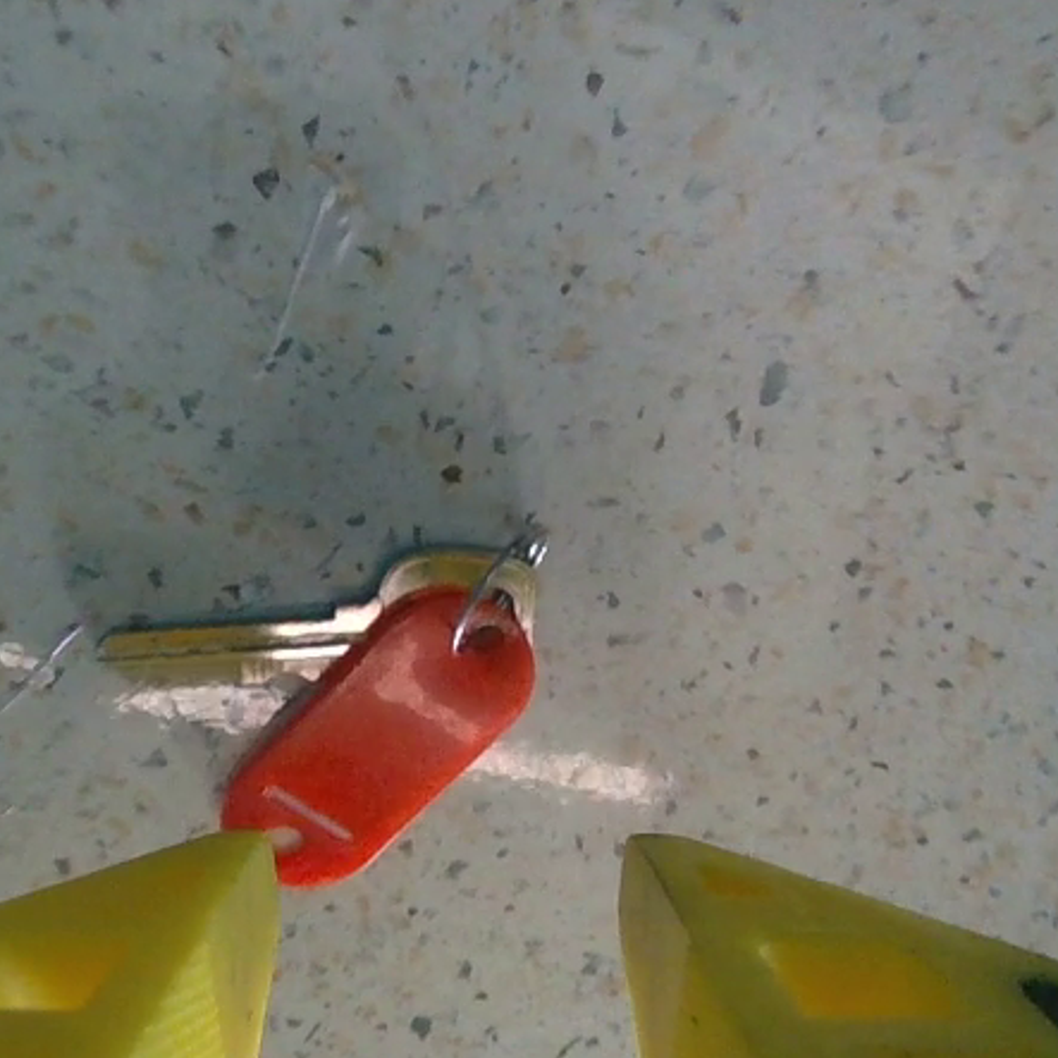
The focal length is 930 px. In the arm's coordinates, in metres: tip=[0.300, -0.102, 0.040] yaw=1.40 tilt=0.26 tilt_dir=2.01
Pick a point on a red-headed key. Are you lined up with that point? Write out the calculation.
Red-headed key: pixel (411, 705)
Going straight down, the gripper lands at: (405, 743)
Offset right in the image: about 0.000 m
Offset up in the image: about 0.005 m
Image right, in the arm's axes = (cos(yaw), sin(yaw)) = (cos(1.40), sin(1.40)) = (0.170, 0.985)
Image up, in the arm's axes = (-sin(yaw), cos(yaw)) = (-0.985, 0.170)
Move = offset right * image right + offset up * image up = 0.000 * (0.170, 0.985) + 0.005 * (-0.985, 0.170) = (-0.005, 0.001) m
Target = tip + move = (0.300, -0.102) + (-0.005, 0.001) = (0.295, -0.101) m
Distance to move = sqrt((-0.005)^2 + 0.001^2) = 0.005 m
Lined up (within 0.02 m)? 0.005 < 0.02, so yes
